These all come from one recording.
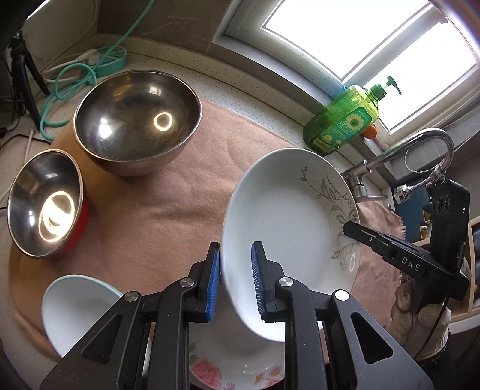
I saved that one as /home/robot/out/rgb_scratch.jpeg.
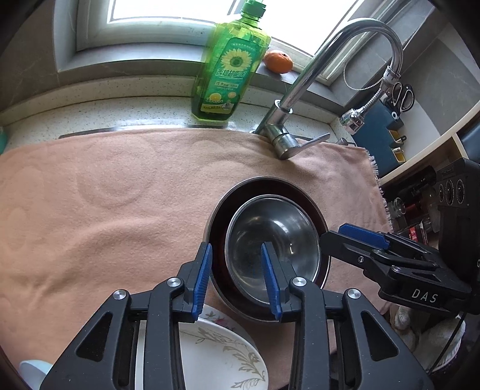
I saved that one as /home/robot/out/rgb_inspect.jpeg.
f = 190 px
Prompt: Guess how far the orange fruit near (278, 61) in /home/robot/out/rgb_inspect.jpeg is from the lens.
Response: 34 centimeters

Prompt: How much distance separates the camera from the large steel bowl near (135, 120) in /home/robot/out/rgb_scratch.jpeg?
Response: 18 centimeters

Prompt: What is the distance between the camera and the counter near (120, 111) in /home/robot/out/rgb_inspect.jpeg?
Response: 27 centimeters

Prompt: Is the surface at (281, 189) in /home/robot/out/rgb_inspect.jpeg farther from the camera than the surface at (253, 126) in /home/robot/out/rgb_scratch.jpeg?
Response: no

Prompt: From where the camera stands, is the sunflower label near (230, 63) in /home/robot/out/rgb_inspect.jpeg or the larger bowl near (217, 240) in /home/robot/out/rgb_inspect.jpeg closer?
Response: the larger bowl

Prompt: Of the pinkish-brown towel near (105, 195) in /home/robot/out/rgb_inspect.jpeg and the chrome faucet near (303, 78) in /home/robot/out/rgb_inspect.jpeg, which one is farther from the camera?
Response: the chrome faucet

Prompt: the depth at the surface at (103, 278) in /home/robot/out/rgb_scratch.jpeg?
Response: 15 centimeters

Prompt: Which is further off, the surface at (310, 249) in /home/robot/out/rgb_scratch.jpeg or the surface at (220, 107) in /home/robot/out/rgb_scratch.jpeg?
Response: the surface at (220, 107) in /home/robot/out/rgb_scratch.jpeg

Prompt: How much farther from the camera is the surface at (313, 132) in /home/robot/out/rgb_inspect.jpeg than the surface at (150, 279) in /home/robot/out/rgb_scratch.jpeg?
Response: 30 centimeters

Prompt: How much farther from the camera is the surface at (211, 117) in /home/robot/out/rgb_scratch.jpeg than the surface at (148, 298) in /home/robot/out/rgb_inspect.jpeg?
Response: 21 centimeters

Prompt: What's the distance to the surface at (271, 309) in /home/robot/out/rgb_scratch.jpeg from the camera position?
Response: 7 centimeters

